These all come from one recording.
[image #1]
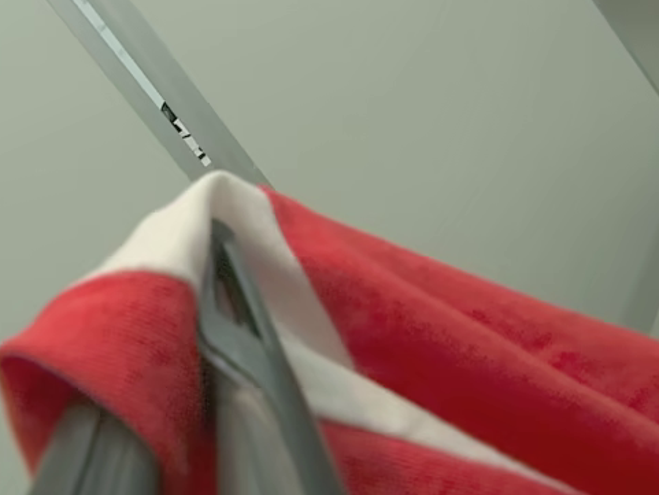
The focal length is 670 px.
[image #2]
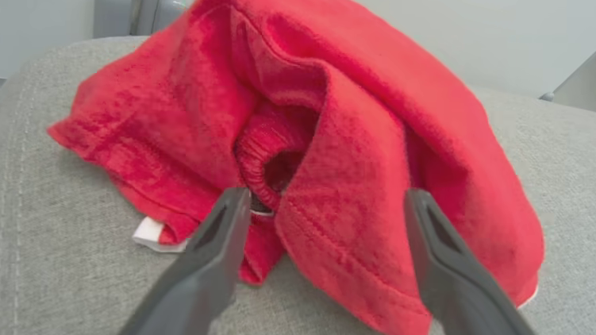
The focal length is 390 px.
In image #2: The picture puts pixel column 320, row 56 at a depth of 5.0in.
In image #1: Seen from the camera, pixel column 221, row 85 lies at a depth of 28.9in.
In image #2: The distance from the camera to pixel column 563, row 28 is 30.1in.
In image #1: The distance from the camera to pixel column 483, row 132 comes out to 40.3in.
